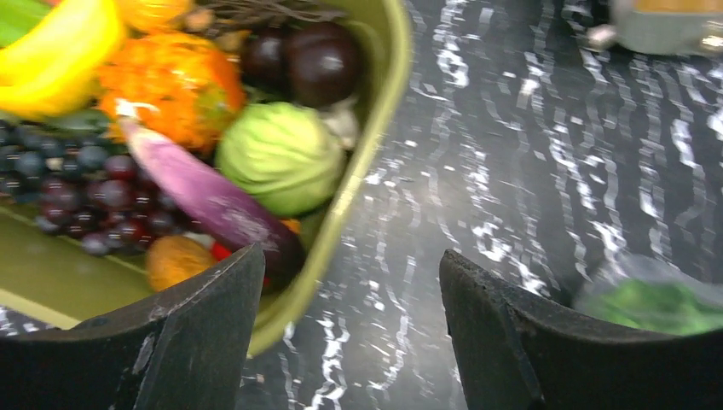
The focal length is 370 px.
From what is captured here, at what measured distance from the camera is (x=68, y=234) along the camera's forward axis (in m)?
0.291

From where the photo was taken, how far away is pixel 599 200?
1.309ft

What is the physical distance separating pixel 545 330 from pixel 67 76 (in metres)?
0.361

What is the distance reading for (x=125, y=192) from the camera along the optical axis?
26.8cm

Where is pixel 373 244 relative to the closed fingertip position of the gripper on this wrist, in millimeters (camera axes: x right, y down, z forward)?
(21, 19, 234)

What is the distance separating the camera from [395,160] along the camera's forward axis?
0.390 metres

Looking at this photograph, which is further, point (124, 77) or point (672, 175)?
point (672, 175)

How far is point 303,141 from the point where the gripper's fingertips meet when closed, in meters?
0.144

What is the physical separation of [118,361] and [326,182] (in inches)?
9.27

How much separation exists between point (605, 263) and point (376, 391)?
281mm

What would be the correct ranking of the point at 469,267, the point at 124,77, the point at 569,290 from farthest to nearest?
the point at 569,290
the point at 124,77
the point at 469,267

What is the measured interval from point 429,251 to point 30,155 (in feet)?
1.143

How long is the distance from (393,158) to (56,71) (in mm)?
297

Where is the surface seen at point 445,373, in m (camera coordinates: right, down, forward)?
(0.094, 0.170, 0.379)

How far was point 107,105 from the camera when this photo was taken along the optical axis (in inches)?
10.65

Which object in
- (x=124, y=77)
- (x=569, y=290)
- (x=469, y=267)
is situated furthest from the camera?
(x=569, y=290)

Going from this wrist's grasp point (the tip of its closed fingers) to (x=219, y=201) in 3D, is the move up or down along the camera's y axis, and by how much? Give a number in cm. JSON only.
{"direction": "up", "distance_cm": 2.4}

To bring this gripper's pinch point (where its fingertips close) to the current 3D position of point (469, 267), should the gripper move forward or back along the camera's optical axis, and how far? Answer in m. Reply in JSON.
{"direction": "back", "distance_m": 0.033}

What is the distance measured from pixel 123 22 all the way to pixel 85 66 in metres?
0.046

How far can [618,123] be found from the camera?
1.330 feet

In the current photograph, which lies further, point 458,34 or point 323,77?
point 458,34

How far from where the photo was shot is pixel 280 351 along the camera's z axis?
372mm

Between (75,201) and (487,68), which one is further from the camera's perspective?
(487,68)

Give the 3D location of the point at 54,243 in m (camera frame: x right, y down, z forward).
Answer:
(-0.236, 0.027, 0.286)

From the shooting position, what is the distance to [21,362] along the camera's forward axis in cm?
4.6

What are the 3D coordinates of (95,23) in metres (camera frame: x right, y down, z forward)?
(-0.200, -0.143, 0.281)

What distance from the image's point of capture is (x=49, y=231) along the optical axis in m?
0.291
